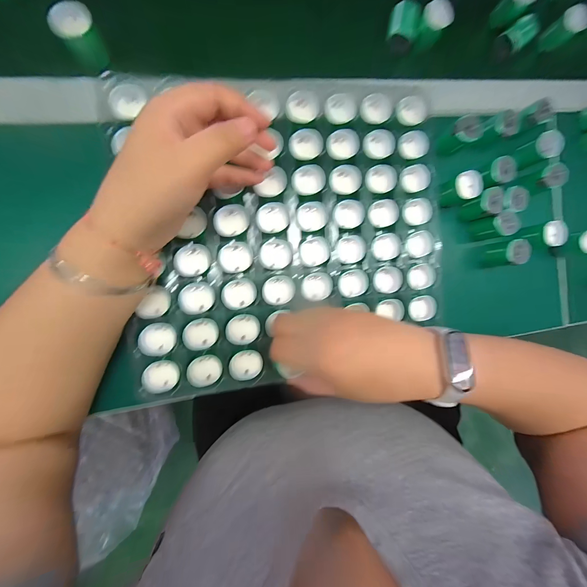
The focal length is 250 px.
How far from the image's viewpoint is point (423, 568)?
141mm

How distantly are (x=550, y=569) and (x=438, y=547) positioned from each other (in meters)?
0.054

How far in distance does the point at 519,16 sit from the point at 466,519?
21.23 inches

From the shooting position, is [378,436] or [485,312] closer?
[378,436]

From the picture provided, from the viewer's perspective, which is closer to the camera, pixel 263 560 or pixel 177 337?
pixel 263 560

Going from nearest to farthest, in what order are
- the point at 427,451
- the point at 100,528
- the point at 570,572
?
the point at 570,572 → the point at 427,451 → the point at 100,528

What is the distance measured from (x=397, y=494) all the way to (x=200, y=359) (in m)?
0.195

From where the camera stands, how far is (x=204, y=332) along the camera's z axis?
25.3 cm

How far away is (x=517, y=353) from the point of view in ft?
0.867

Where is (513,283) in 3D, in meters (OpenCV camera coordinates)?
(0.344, -0.015, 0.388)

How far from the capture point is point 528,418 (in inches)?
9.77

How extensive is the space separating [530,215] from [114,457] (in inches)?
39.28

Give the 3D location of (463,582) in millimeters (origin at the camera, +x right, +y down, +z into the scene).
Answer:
(92, 157, 135)

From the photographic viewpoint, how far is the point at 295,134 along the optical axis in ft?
0.811

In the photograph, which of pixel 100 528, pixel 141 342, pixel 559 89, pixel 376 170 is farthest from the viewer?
pixel 100 528

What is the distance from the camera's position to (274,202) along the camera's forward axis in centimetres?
24.8

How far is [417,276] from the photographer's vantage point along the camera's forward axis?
291 millimetres

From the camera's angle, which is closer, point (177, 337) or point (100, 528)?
point (177, 337)

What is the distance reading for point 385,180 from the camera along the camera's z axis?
264mm

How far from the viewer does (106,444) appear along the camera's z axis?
61.8cm

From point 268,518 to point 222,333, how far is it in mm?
144

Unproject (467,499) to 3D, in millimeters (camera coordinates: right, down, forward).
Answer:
(117, 138, 166)

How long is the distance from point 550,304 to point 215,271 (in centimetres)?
45.8
